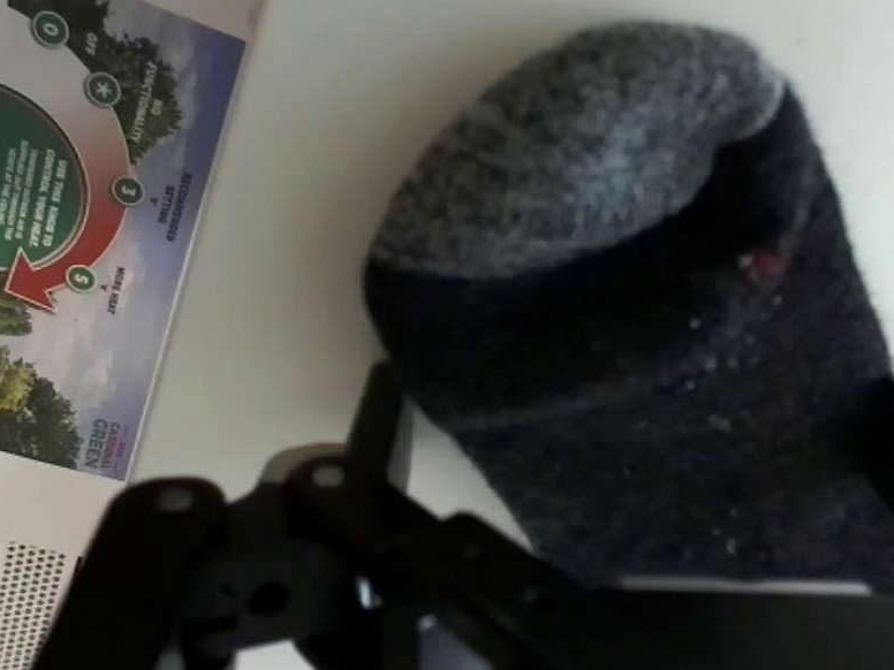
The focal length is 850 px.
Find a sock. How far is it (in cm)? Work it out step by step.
Position in the image: (619, 307)
Endpoints: (435, 422), (862, 283)
Size in pixels = sqrt((862 - 435)**2 + (422 - 283)**2) = 449 px
Real size ~ 7.1 cm
Depth = focal length * real size / size in pixels = 850 * 7.1 / 449 = 13.4 cm
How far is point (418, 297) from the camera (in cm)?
11.9
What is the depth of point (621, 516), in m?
0.146
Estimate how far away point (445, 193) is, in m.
0.109
